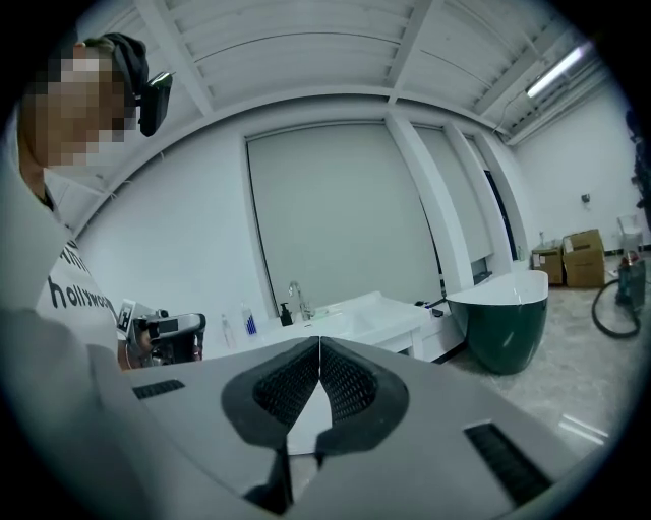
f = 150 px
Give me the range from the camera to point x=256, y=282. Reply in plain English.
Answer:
Roughly 98 centimeters.
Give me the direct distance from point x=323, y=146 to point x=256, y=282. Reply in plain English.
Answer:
Best guess: 137 centimeters.
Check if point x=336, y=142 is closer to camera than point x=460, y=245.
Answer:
No.
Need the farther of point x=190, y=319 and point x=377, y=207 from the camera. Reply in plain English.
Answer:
Point x=377, y=207 is the farther one.
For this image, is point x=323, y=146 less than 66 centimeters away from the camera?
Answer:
No.
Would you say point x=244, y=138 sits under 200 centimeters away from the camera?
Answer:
Yes.
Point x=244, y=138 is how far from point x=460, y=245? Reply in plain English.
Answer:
Around 232 centimeters.
